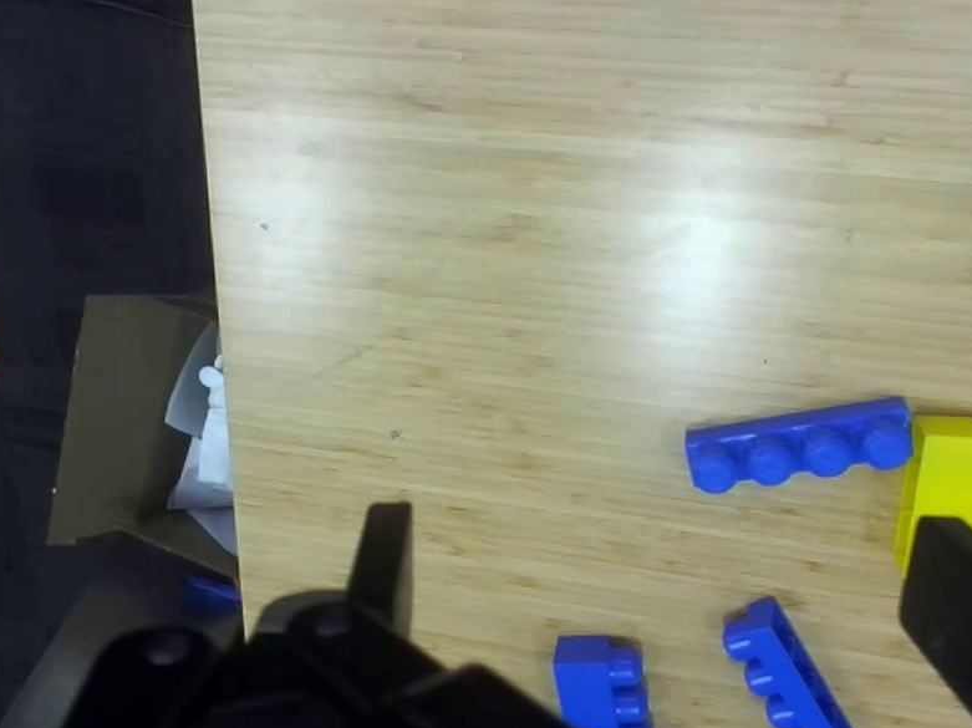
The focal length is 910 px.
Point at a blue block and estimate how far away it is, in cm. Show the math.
Location: (819, 441)
Edges: (688, 462), (910, 430)
Span in the image = sqrt((910 - 688)^2 + (462 - 430)^2) = 224 px
Actual span: about 12.5 cm
Distance = focal length * actual span / span in the image = 910 * 12.5 / 224 = 50.8 cm
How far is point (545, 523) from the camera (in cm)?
63.5
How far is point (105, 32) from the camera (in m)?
1.50
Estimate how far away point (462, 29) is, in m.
0.51
